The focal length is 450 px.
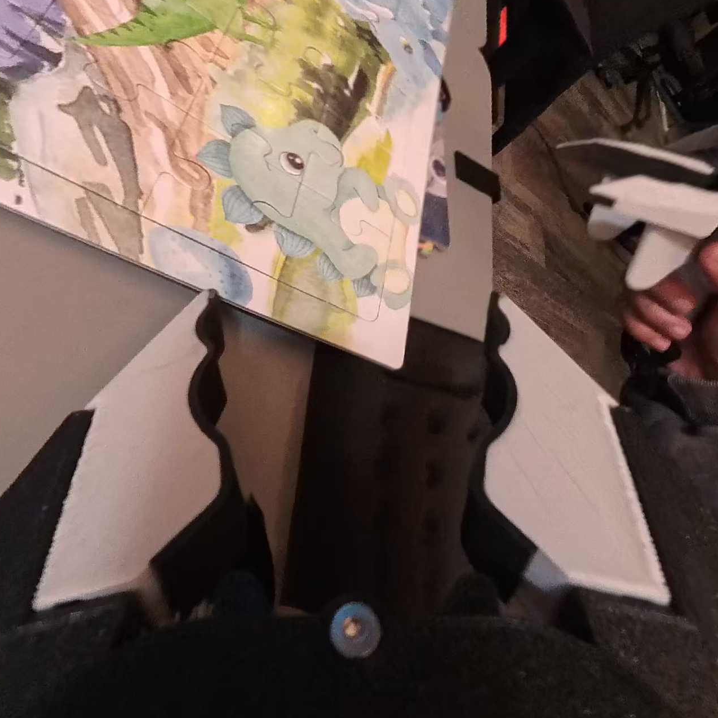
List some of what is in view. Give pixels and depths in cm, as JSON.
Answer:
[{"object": "dinosaur jigsaw puzzle", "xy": [149, 40], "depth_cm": 16.0}]

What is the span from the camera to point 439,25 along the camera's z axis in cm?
28.7

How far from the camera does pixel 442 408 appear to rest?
19.8 cm

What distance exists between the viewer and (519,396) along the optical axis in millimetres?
92

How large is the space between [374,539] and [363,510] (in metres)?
0.011

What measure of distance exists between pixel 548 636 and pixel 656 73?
176.44 inches

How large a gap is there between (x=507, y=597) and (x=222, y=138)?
0.579 feet

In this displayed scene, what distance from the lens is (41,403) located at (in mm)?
128

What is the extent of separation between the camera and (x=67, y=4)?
0.145 meters

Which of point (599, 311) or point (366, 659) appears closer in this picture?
point (366, 659)

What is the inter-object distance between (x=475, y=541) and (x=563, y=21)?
75.5 centimetres

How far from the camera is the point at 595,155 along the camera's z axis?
25.7 centimetres

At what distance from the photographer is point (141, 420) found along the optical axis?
8.6 centimetres

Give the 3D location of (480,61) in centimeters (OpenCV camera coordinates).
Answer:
(9.1, -22.3, 32.8)

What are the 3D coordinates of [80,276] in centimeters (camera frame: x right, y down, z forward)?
(-8.5, -2.5, 13.9)

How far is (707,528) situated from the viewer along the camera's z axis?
0.068 m

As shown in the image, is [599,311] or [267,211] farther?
[599,311]

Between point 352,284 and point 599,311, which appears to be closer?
point 352,284
